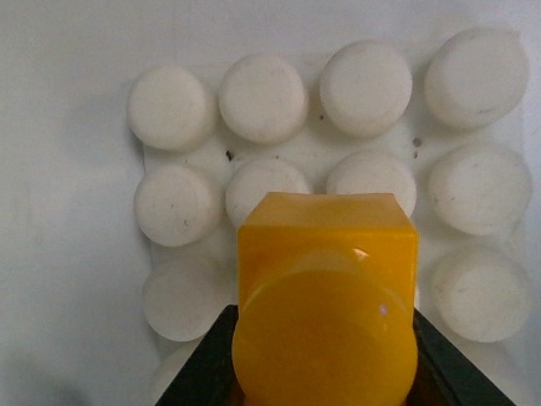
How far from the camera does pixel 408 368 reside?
7.0cm

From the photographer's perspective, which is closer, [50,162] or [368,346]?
[368,346]

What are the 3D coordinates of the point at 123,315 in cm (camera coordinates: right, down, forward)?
(-5.7, 4.4, 19.0)

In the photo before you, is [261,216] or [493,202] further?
[493,202]

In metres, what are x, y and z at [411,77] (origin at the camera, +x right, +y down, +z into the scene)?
(0.039, -0.035, 0.140)

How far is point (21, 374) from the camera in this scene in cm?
20.1

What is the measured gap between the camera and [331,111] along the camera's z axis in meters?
0.15

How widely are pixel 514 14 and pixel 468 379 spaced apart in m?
0.13

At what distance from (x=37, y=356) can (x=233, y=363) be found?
0.517 ft

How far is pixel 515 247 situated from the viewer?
15.2 cm

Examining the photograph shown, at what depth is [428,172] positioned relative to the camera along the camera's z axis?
15.3 centimetres

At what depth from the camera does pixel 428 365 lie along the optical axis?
78 mm

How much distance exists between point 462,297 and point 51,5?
17.8cm

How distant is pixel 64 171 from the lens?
19.4 cm

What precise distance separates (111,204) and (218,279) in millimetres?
60

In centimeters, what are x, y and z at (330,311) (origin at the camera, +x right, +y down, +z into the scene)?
(0.8, 1.5, 6.8)

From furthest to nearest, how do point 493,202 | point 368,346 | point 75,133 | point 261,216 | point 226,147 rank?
point 75,133 > point 226,147 > point 493,202 > point 261,216 > point 368,346

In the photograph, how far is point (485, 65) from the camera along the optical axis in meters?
0.13

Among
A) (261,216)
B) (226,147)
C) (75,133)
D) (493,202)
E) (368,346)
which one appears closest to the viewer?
(368,346)

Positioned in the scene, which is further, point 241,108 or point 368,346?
point 241,108

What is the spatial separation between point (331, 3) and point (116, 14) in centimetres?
7.9

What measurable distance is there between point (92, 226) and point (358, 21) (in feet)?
0.40

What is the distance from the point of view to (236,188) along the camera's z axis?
15.4 cm
